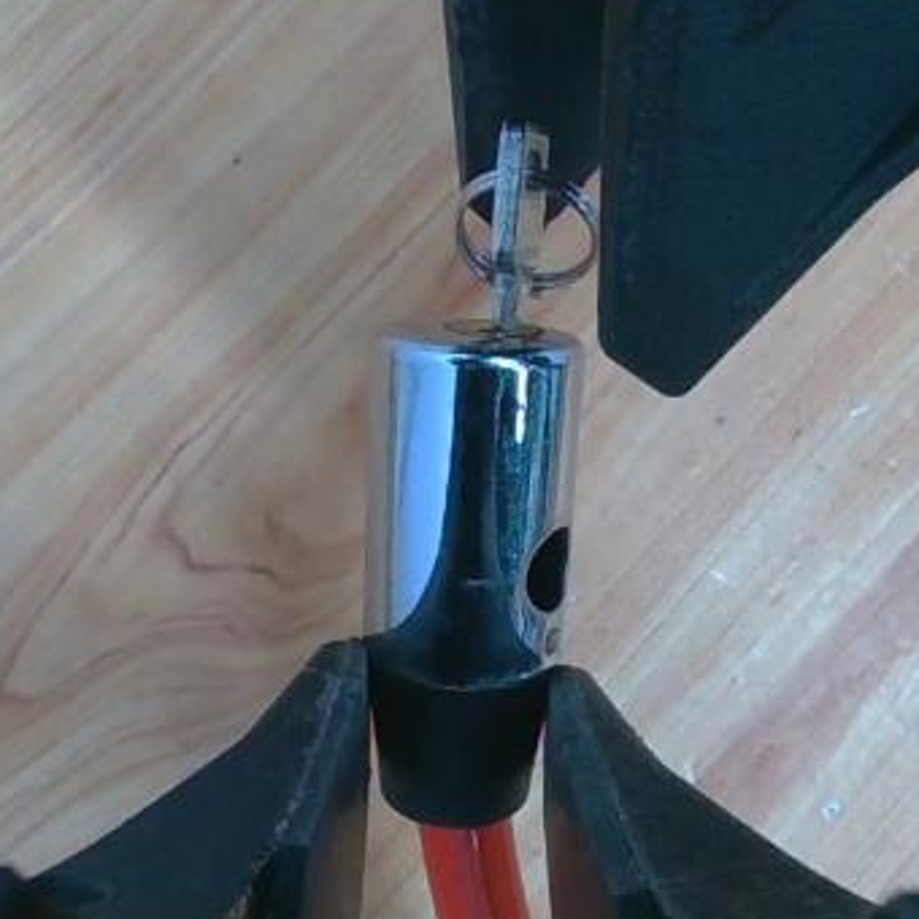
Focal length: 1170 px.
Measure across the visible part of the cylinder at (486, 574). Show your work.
True size ~ 2.3 cm
Edges: (369, 567), (566, 579)
Size in pixels = sqrt((566 - 369)**2 + (579 - 567)**2) = 197 px
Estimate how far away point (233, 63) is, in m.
0.220
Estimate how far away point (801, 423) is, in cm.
22.0
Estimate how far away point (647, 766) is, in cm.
10.6
